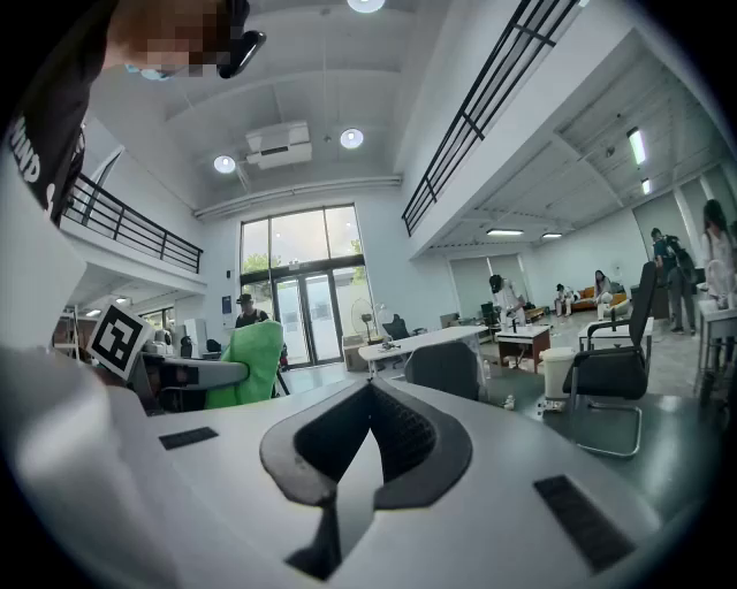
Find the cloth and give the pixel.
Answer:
[263,350]

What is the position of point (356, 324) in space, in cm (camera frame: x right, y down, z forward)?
(-32.9, 79.5, 436.8)

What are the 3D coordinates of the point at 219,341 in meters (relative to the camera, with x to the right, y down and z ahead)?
(-3.868, 1.224, 3.601)

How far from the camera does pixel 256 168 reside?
11.820ft

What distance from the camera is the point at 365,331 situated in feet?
14.14

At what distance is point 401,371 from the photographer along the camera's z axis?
3054mm

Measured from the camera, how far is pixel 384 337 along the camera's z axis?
157.89 inches

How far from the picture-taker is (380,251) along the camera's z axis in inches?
180.53

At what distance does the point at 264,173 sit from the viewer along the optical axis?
12.603ft

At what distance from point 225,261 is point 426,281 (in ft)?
18.28

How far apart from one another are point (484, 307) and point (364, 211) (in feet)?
14.57

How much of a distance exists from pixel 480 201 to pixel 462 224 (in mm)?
840

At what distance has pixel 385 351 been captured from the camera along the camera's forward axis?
1378 mm

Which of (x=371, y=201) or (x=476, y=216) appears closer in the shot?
(x=476, y=216)

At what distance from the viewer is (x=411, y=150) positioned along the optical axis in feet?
11.80

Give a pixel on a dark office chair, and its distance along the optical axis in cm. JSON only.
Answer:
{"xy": [446, 369], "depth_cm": 90.4}

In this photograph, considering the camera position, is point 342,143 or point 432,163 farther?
point 342,143

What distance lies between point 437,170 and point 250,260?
16.924 feet

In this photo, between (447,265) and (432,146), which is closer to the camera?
(432,146)
